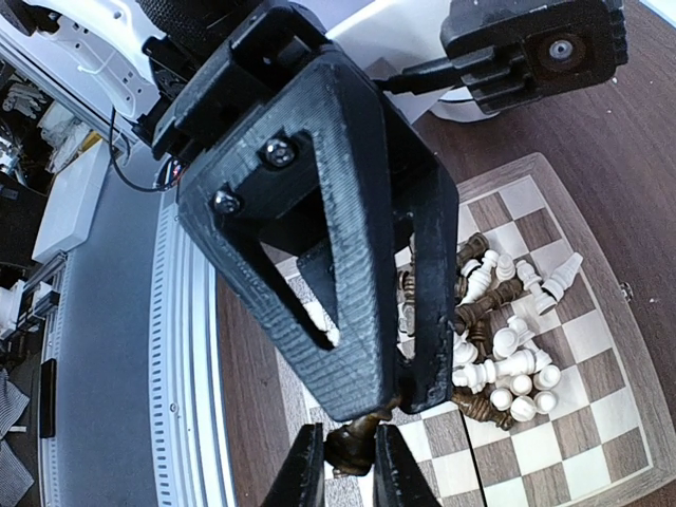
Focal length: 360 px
how far away is pixel <434, 425> from the camera in this shot
Around 9.0 inches.
Is pixel <50, 92> nearer to the point the photo was taken from than pixel <186, 487>? Answer yes or no.
No.
Find the distance between pixel <450, 135> and the camera.
Around 14.0 inches.
If you stretched a string from pixel <405, 420> straight to pixel <186, 487>, how long would it be?
Around 10.6 inches.
What depth would a depth sensor at the camera report for pixel <56, 224>?
Around 26.5 inches.
How far do you reckon pixel <450, 135> is from pixel <423, 128>?
Around 1.3 inches.
pixel <405, 420> or pixel <423, 128> nearer to camera
Pixel <405, 420>.
